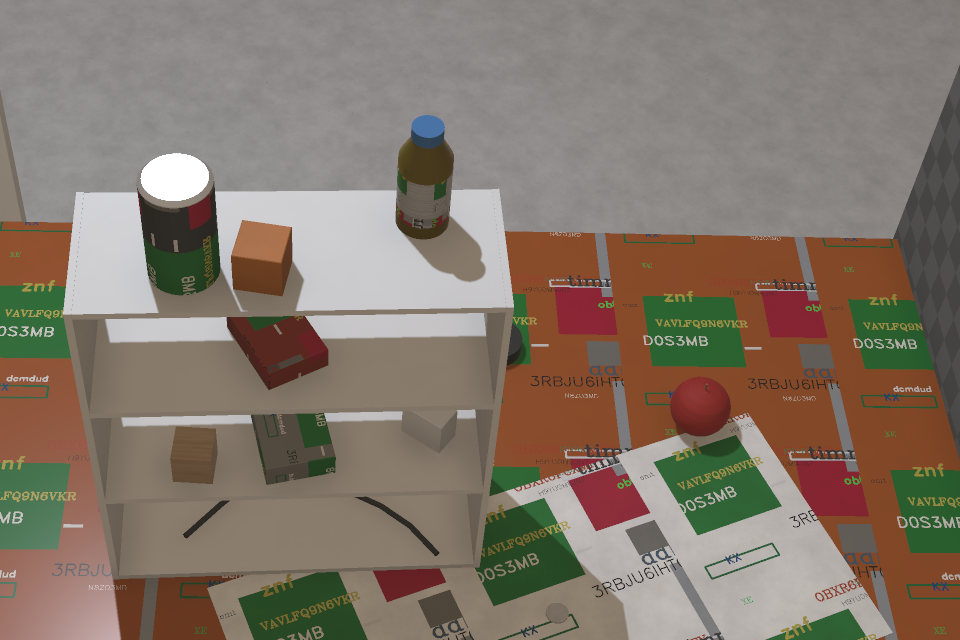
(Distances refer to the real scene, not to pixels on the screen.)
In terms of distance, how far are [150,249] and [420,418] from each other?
39.9 centimetres

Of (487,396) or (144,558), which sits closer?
(487,396)

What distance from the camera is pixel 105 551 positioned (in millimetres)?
1818

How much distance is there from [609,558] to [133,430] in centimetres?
55.2

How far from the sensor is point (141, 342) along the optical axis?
5.346ft

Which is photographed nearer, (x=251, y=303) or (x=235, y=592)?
(x=251, y=303)

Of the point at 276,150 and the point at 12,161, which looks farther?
the point at 276,150

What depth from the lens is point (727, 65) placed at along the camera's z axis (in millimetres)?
3588

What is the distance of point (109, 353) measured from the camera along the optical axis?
1618 millimetres

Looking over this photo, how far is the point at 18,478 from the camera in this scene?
1873 millimetres

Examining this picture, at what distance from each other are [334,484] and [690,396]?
47.0 centimetres

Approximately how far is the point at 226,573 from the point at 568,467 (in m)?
0.42

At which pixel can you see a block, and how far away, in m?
(194,455), 1.673 m

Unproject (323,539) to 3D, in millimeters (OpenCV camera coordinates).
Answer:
(-176, 247, 1840)

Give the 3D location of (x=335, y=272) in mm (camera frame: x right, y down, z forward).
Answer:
(-134, -44, 1512)

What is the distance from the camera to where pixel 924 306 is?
6.942 feet

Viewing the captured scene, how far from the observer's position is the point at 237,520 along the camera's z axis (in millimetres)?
1848

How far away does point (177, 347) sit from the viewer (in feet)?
5.34
